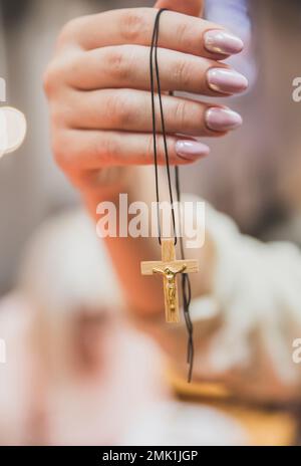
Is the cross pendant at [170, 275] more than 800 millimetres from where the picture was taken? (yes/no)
No
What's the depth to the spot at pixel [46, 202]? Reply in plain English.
The depth is 404 millimetres.
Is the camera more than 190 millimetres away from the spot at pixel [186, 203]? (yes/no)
Yes
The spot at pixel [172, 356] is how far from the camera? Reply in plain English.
The spot at pixel [172, 356] sits about 401 millimetres away.
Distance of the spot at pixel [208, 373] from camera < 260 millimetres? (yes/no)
No
